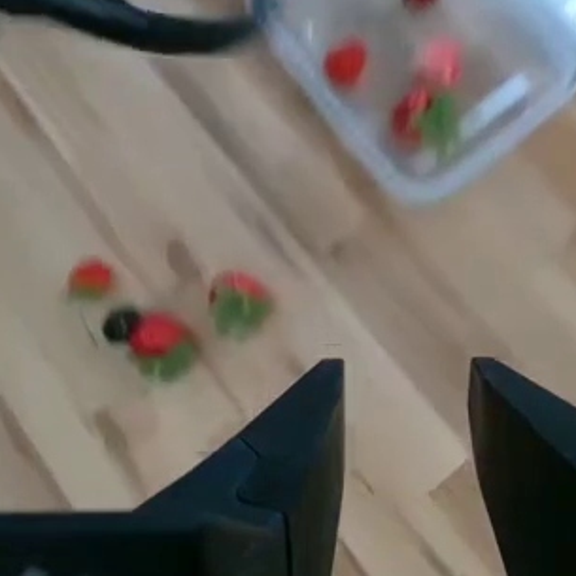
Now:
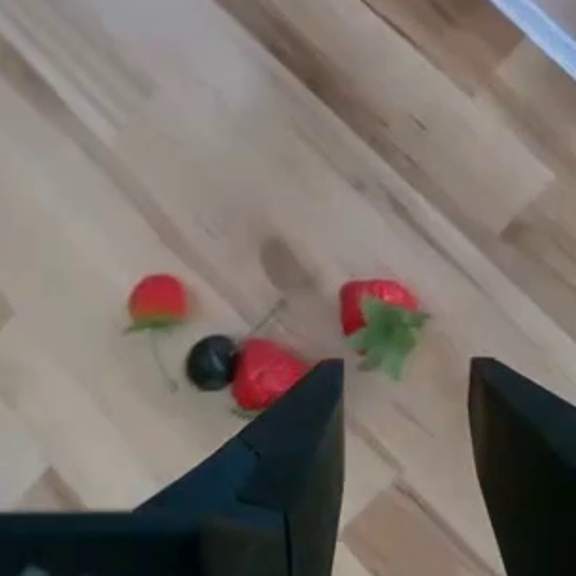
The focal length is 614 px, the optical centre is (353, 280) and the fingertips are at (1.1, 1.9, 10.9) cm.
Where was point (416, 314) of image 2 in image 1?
[264, 299]
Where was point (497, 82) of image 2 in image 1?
[337, 149]
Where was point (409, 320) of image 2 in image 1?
[258, 303]
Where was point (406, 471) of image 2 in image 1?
[243, 409]
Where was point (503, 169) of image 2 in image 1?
[332, 206]
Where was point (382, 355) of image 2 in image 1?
[232, 326]
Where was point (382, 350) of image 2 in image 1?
[233, 322]
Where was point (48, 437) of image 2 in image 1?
[1, 372]
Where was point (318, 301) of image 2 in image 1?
[199, 285]
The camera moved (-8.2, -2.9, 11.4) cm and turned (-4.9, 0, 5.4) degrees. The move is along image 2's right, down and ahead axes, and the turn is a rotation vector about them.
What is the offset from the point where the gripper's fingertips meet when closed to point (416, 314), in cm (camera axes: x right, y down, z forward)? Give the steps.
Same point in image 1: (264, 299)
Lens distortion: small
Corrected for the turn = (264, 299) rotated by (4.9, 0, -5.4) degrees = (264, 255)
Shift in x = 264 - 416 = -152 px
Pixels from centre = 264 - 353 = -89 px
Depth = (focal length * move right - pixels from centre * move ahead) / shift = (614 * (-8.2) - (-89) * 11.4) / (-152) = (-5034.8 - (-1014.6)) / (-152) = -4020.2 / (-152) = 26.4 cm
Right of the camera = (x - centre x) * depth / focal length = (416 - 353) * 26.4 / 614 = 2.7 cm
Down from the camera = (y - centre y) * depth / focal length = (314 - 280) * 26.4 / 614 = 1.5 cm
From the fingertips = (right, down, depth) - fingertips = (2.7, 1.5, 26.4) - (1.1, 1.9, 10.9) = (1.6, -0.4, 15.5) cm
If I closed now, would that point be between the fingertips? no
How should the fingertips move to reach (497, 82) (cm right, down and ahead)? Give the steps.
Same point in image 1: (337, 149)
Lens distortion: small
Corrected for the turn = (337, 149) rotated by (4.9, 0, -5.4) degrees = (322, 95)
Shift in x = 322 - 497 = -175 px
Pixels from centre = 322 - 353 = -31 px
Depth = (focal length * move right - pixels from centre * move ahead) / shift = (614 * (-8.2) - (-31) * 11.4) / (-175) = (-5034.8 - (-353.4)) / (-175) = -4681.4 / (-175) = 26.8 cm
Right of the camera = (x - centre x) * depth / focal length = (497 - 353) * 26.8 / 614 = 6.3 cm
Down from the camera = (y - centre y) * depth / focal length = (82 - 280) * 26.8 / 614 = -8.6 cm
From the fingertips = (right, down, depth) - fingertips = (6.3, -8.6, 26.8) - (1.1, 1.9, 10.9) = (5.2, -10.5, 15.9) cm
If I closed now, would that point be between the fingertips? no
